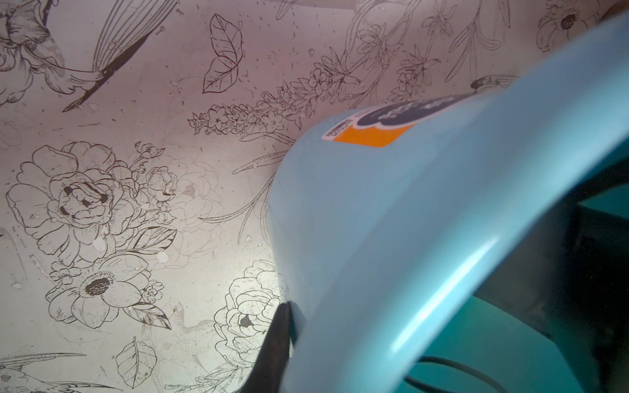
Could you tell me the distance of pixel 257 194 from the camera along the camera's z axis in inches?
9.22

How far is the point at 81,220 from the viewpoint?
0.208m

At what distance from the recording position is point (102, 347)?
0.230 meters

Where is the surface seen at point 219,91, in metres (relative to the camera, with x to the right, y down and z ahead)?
(-0.082, -0.091, 0.212)

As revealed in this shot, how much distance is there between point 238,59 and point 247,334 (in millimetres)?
279

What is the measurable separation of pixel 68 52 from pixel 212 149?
0.134 meters

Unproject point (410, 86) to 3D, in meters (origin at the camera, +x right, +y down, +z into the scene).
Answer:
(0.118, -0.111, 0.247)

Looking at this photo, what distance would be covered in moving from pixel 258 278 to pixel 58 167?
0.210 metres

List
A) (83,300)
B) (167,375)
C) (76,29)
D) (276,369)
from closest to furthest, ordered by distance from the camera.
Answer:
(276,369)
(76,29)
(83,300)
(167,375)

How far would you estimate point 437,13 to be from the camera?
9.44 inches

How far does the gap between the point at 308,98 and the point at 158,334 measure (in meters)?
0.286

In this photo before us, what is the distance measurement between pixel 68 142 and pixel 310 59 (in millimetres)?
234

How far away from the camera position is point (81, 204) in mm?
206

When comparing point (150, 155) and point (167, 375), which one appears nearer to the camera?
point (150, 155)

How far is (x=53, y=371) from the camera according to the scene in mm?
225

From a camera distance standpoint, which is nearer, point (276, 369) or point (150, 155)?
point (276, 369)

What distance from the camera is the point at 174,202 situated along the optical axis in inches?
8.69

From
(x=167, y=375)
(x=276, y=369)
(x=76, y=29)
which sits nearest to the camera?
(x=276, y=369)

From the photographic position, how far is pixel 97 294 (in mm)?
221

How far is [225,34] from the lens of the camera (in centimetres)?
20.5

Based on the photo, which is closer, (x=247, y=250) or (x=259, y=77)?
(x=259, y=77)

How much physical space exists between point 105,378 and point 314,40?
0.399 m

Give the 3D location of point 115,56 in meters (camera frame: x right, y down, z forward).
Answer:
(-0.166, -0.112, 0.193)
